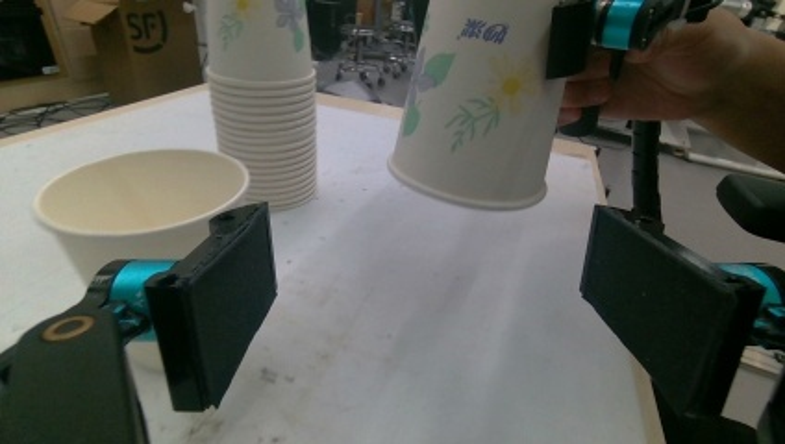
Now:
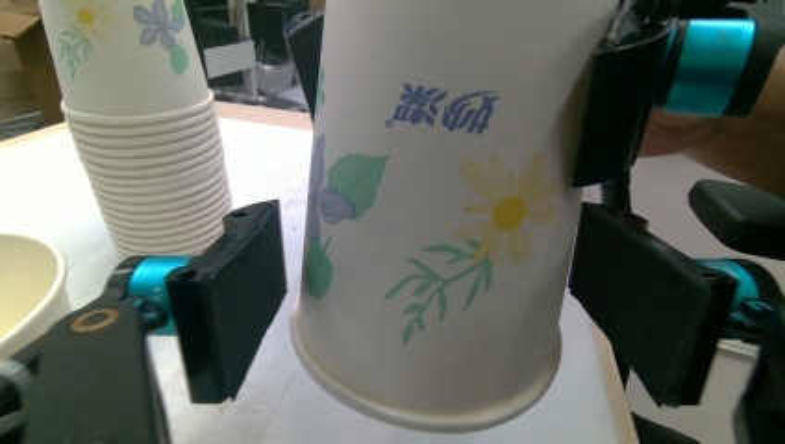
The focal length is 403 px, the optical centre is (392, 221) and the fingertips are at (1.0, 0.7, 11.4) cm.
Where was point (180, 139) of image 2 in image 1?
[290, 103]
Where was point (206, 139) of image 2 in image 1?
[307, 106]
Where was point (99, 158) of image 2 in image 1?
[231, 113]
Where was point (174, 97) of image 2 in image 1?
[292, 69]
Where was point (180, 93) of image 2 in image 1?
[296, 66]
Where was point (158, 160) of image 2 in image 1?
[273, 118]
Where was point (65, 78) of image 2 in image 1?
[217, 50]
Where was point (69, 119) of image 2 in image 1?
[212, 82]
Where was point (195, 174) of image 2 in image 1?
[296, 133]
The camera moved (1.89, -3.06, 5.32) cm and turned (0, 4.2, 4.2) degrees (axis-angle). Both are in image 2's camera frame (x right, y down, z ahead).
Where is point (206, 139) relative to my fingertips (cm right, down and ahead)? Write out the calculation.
Match in image 1: (307, 106)
Lens distortion: small
With the camera's turn undone = (307, 106) rotated by (0, -4.2, -4.2) degrees = (267, 112)
Shift in x = 267 - 206 = 61 px
Pixels from centre = 267 - 392 = -125 px
Depth = (focal length × move right - pixels from centre × move ahead) / shift = (403 × 1.89 - (-125) × 5.32) / 61 = (761.67 - (-665)) / 61 = 1426.67 / 61 = 23.4 cm
Right of the camera = (x - centre x) × depth / focal length = (206 - 392) × 23.4 / 403 = -10.8 cm
Down from the camera = (y - centre y) × depth / focal length = (139 - 221) × 23.4 / 403 = -4.8 cm
Offset = (right, down, depth) - fingertips = (-10.8, -4.8, 23.4) - (1.0, 0.7, 11.4) = (-11.8, -5.5, 12.0) cm
Between the fingers? no
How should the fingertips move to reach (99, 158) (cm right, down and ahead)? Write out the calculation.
Match in image 1: (231, 113)
Lens distortion: small
With the camera's turn undone = (231, 113) rotated by (0, -4.2, -4.2) degrees = (188, 123)
Shift in x = 188 - 99 = 89 px
Pixels from centre = 188 - 392 = -204 px
Depth = (focal length × move right - pixels from centre × move ahead) / shift = (403 × 1.89 - (-204) × 5.32) / 89 = (761.67 - (-1085.28)) / 89 = 1846.95 / 89 = 20.8 cm
Right of the camera ≈ -15.3 cm
Down from the camera ≈ -3.3 cm
Offset = (right, down, depth) - fingertips = (-15.3, -3.3, 20.8) - (1.0, 0.7, 11.4) = (-16.3, -4.0, 9.4) cm
Between the fingers? no
